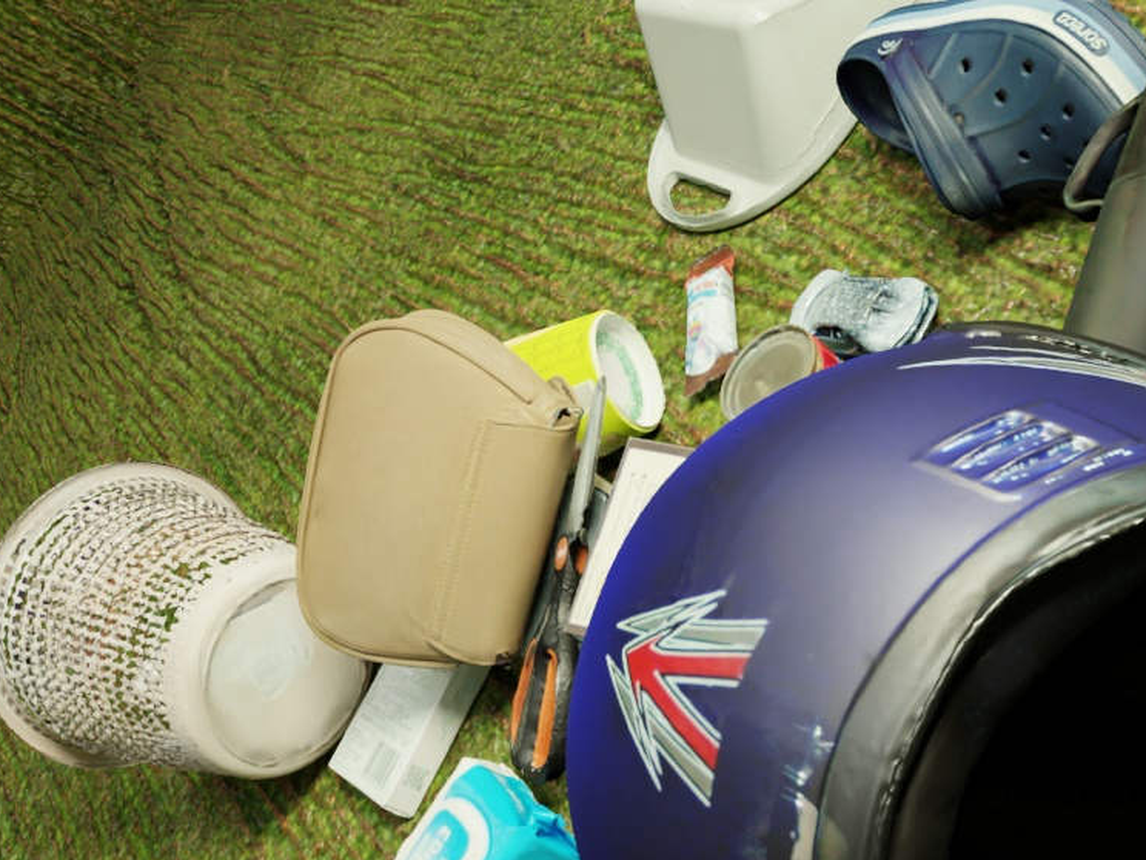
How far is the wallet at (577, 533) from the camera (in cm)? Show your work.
Edges: (598, 461), (532, 647)
Physical size ≈ 11.7 cm
Size in pixels = √((598 − 532)² + (647 − 461)²) = 197 px
Focal length ≈ 1410 px
Distance from the camera = focal length × physical size / size in pixels = 1410 × 11.7 / 197 = 83.7 cm
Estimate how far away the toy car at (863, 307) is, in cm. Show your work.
Edges: (791, 310), (933, 324)
Physical size ≈ 7.9 cm
Size in pixels = √((933 − 791)² + (324 − 310)²) = 143 px
Distance from the camera = focal length × physical size / size in pixels = 1410 × 7.9 / 143 = 77.9 cm
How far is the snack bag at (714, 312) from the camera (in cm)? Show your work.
Edges: (712, 251), (710, 382)
Physical size ≈ 8.2 cm
Size in pixels = √((712 − 710)² + (382 − 251)²) = 131 px
Distance from the camera = focal length × physical size / size in pixels = 1410 × 8.2 / 131 = 88.3 cm
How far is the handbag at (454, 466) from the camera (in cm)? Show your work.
Edges: (436, 310), (436, 666)
Physical size ≈ 20.7 cm
Size in pixels = 666 − 310 = 356 px
Distance from the camera = focal length × physical size / size in pixels = 1410 × 20.7 / 356 = 82.0 cm
